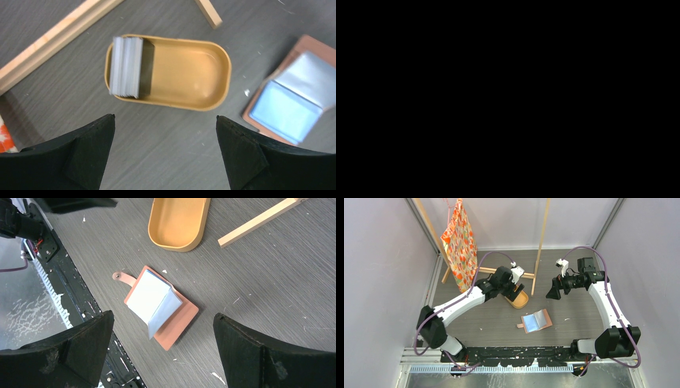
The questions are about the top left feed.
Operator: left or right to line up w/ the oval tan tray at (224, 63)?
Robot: Right, as far as I can tell.
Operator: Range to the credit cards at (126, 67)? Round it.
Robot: It's about 10 inches away.
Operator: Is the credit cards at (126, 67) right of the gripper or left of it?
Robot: Should be left.
